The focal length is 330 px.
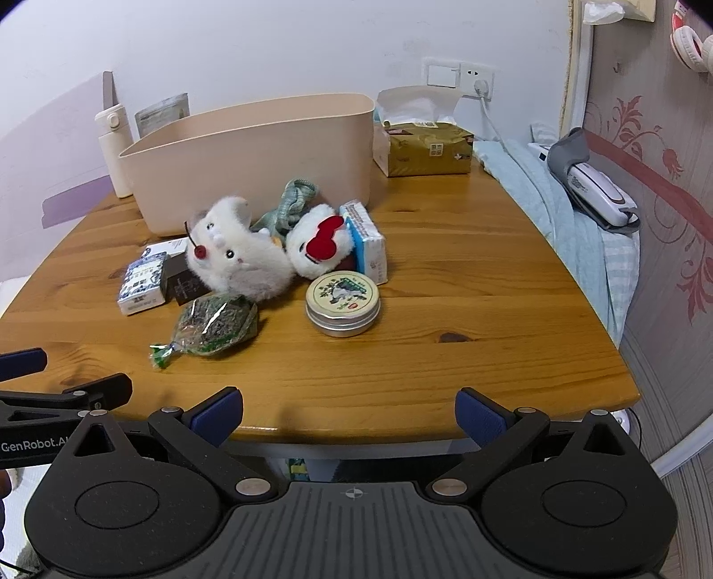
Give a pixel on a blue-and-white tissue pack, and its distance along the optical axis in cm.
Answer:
(368, 240), 24.2 cm

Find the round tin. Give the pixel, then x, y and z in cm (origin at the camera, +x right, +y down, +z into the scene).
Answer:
(343, 302), at (-0.7, -0.8, 23.2)

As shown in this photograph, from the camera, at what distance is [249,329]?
9.05 inches

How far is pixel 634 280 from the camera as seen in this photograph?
0.482 m

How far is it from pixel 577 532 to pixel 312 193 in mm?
294

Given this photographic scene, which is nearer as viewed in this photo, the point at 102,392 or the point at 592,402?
the point at 102,392

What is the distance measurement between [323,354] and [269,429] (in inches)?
2.54

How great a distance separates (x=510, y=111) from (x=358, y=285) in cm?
75.5

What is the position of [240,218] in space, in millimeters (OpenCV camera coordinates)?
(-90, -75, 246)

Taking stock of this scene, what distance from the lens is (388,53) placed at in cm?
58.1

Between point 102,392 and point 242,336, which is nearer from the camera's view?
point 102,392

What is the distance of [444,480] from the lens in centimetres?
6.1

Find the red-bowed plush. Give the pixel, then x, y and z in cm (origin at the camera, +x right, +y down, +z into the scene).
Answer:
(319, 244), at (-2.5, -5.0, 23.7)

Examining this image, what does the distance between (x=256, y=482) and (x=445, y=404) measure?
6.19 inches

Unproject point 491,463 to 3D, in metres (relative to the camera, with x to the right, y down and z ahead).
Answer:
(0.031, 0.034, 0.065)

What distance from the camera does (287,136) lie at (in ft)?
0.887

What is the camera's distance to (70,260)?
35.5 cm

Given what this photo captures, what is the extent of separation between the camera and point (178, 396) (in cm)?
20.2

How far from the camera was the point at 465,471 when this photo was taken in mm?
63

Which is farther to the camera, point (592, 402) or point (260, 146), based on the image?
point (260, 146)
